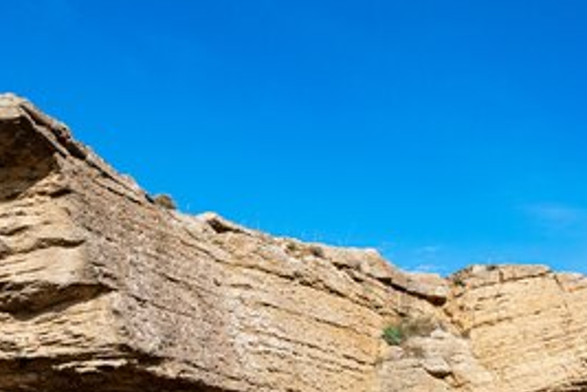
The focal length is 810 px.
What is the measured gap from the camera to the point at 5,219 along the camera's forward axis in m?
20.3

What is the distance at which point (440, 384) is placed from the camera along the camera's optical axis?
2785 cm

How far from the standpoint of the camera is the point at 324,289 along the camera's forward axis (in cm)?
2821

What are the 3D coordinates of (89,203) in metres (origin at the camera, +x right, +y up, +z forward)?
(-5.12, -0.24, 21.32)

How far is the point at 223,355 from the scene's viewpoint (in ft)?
73.7

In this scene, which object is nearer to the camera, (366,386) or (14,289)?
(14,289)

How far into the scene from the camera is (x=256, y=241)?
27286mm

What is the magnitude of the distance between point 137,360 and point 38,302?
8.63 feet

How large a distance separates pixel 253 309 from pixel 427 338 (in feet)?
25.0

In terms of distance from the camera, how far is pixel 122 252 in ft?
70.3

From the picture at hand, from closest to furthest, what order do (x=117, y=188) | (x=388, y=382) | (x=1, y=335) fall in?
1. (x=1, y=335)
2. (x=117, y=188)
3. (x=388, y=382)

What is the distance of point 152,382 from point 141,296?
2.23 m

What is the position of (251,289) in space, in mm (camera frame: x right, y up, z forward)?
(-1264, -2972, 25706)

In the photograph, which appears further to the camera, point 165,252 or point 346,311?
point 346,311

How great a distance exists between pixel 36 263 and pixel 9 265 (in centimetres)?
61

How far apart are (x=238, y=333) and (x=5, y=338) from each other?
22.7ft

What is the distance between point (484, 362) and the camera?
29.7 m

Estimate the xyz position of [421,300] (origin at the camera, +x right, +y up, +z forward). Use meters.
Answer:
(5.14, -4.22, 32.07)

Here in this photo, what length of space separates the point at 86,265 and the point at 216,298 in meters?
5.54

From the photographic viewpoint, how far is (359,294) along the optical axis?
96.4ft

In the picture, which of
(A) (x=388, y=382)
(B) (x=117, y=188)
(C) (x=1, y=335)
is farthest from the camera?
(A) (x=388, y=382)

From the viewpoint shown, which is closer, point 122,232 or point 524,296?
point 122,232

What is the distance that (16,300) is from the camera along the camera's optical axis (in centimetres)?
1948
